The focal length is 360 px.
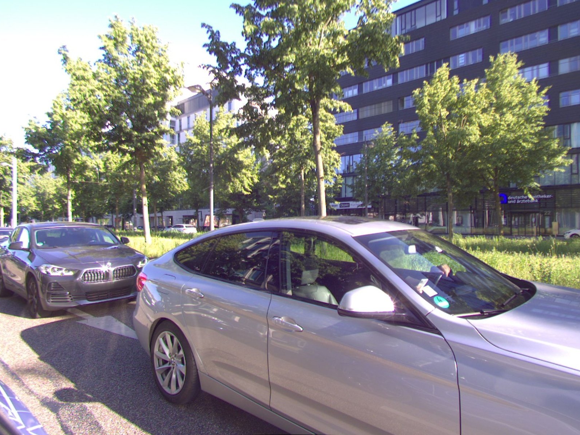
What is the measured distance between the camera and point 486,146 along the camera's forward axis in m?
18.5

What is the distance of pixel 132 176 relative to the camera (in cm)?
3861

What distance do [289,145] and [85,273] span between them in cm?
2256

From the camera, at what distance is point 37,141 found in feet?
72.0

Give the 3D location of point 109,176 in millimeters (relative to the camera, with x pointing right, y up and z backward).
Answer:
(-20899, 4606, -41956)

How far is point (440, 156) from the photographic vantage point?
19753 millimetres

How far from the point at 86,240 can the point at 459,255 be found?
24.8 ft

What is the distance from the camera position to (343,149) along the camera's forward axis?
52145mm

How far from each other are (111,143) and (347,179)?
3988cm

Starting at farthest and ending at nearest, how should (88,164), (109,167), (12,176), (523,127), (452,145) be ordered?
(109,167) > (12,176) > (523,127) > (88,164) > (452,145)

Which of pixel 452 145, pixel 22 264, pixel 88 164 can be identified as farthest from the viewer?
pixel 88 164

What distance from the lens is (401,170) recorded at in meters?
33.7

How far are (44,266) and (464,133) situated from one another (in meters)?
17.2

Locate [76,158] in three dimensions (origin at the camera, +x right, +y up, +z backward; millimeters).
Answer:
(-14870, 4005, -25257)

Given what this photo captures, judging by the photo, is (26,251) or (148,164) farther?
(148,164)

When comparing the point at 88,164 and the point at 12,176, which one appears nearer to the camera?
the point at 88,164

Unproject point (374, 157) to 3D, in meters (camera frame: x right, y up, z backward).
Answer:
(7.39, 5.06, -31.62)

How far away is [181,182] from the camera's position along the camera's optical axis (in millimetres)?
39097

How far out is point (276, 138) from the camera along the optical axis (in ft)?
36.3

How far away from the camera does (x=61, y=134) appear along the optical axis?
22.1m

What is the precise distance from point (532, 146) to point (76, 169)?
32.0m

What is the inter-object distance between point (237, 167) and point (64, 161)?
40.6ft
